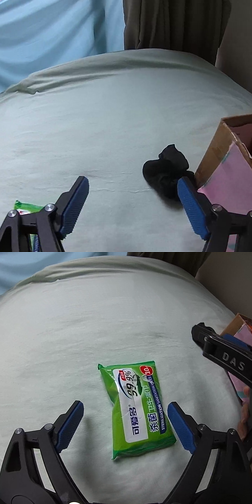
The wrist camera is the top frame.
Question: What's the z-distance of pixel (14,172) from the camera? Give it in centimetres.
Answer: About 18.0 centimetres.

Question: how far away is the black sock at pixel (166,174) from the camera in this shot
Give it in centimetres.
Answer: About 15.1 centimetres.

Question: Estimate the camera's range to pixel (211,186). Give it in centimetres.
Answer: About 10.8 centimetres.

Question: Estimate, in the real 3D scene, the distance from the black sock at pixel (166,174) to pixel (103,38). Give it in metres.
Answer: About 0.806 metres.

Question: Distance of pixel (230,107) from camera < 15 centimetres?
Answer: No.

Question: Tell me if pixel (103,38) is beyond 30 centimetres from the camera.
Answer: Yes.

